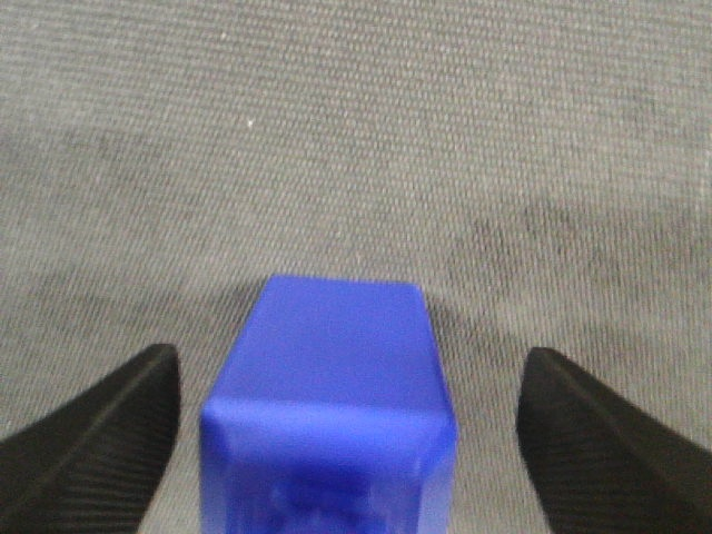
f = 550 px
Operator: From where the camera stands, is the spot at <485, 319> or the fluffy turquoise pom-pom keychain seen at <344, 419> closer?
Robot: This photo doesn't show any fluffy turquoise pom-pom keychain.
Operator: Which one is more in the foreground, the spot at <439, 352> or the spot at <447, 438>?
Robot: It's the spot at <447, 438>.
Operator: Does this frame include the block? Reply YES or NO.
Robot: YES
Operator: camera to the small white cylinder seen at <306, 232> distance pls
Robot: No small white cylinder in view, so I can't say.
